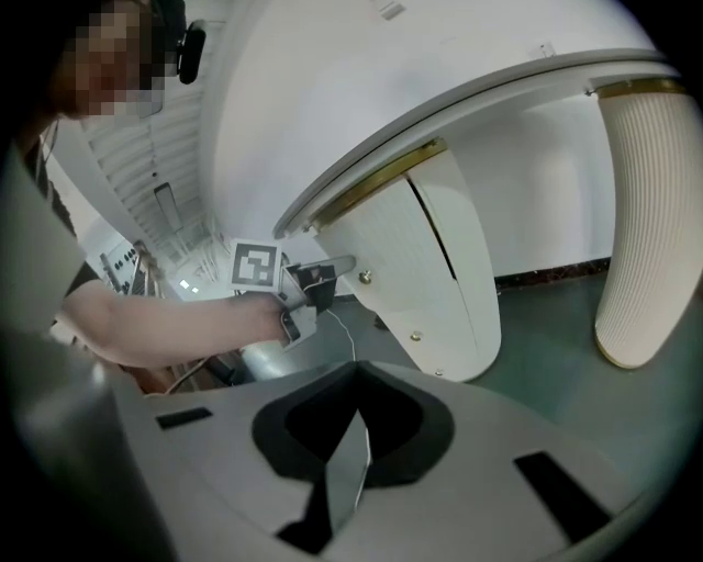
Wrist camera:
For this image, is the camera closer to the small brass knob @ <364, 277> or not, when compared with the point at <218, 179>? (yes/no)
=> Yes
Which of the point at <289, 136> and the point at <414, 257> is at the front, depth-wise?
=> The point at <414, 257>
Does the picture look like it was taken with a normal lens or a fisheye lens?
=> A fisheye lens, with dark corners.
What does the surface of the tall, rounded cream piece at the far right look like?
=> It is covered in narrow ridges that run along its length.
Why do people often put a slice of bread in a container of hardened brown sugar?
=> The sugar takes up moisture from the bread and becomes soft again.
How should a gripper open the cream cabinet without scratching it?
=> Grip a knob gently and pull it slowly, keeping the jaws clear of the painted surface.
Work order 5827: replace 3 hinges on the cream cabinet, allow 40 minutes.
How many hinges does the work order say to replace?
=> The work order says to replace 3 hinges.
